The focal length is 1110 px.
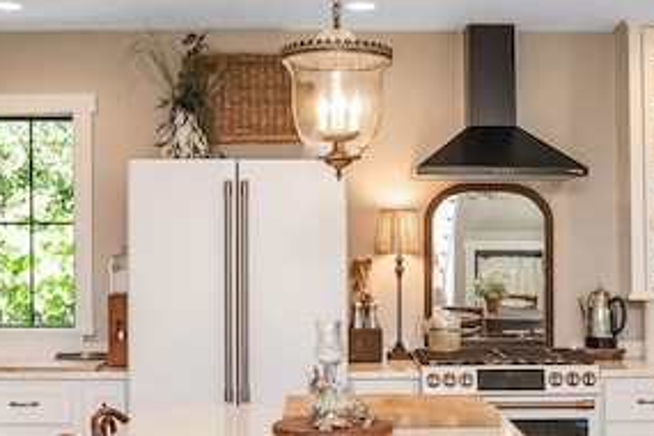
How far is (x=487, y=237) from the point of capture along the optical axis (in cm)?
553

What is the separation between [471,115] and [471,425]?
2.50 m

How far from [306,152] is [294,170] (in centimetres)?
58

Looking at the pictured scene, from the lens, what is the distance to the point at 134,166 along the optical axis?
486 cm

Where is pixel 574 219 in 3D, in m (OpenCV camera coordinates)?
(1.25, 0.01, 5.55)

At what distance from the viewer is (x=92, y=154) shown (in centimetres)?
553

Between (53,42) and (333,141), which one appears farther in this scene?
(53,42)

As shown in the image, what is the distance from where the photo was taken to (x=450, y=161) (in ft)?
16.8

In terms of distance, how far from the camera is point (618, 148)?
5515mm

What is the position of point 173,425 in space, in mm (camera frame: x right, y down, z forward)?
(-446, 604, 3235)

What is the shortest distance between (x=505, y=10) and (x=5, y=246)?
271 cm

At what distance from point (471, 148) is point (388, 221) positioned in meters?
0.54

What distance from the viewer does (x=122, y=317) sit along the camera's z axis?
16.5 ft

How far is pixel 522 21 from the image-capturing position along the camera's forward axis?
17.5ft

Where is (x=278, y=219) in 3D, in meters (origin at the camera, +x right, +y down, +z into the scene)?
(-0.21, 0.01, 4.85)

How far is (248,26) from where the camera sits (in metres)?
5.44

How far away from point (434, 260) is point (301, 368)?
1.04 metres

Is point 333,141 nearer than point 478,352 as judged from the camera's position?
Yes

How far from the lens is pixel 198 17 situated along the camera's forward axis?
5224mm

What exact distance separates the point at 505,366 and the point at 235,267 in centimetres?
126
